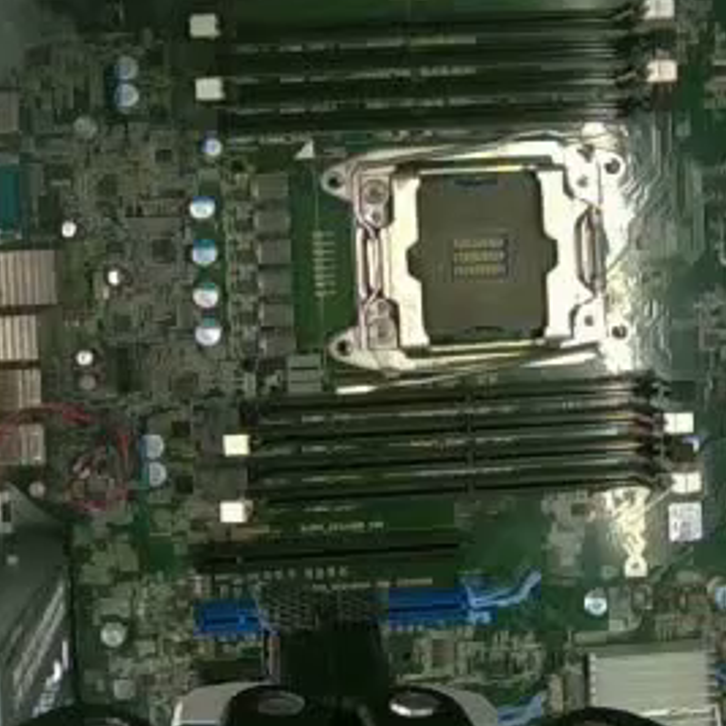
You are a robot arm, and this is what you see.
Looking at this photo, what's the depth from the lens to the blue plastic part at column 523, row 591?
35.5 centimetres
